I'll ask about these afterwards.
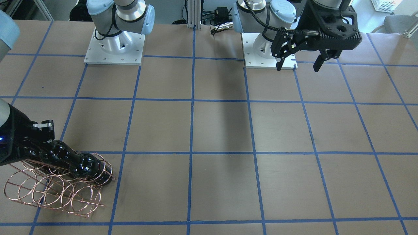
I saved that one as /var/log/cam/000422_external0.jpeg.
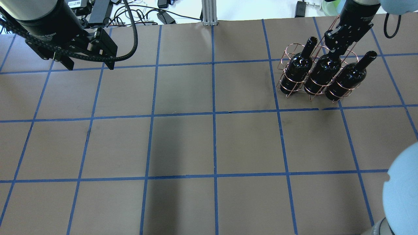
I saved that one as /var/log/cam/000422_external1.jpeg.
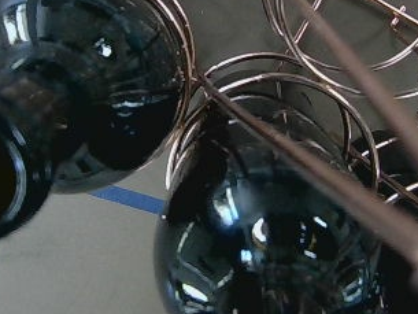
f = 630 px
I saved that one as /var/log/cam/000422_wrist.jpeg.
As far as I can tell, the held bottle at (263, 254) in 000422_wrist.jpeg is 0.16 m from the camera.
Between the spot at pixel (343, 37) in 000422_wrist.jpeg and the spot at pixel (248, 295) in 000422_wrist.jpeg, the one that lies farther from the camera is the spot at pixel (343, 37) in 000422_wrist.jpeg.
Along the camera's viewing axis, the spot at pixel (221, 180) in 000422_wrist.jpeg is 0.18 m out.
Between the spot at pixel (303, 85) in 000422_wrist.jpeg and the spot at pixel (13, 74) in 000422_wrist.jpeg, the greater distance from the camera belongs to the spot at pixel (303, 85) in 000422_wrist.jpeg.
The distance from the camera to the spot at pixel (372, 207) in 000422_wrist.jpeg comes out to 0.18 m.
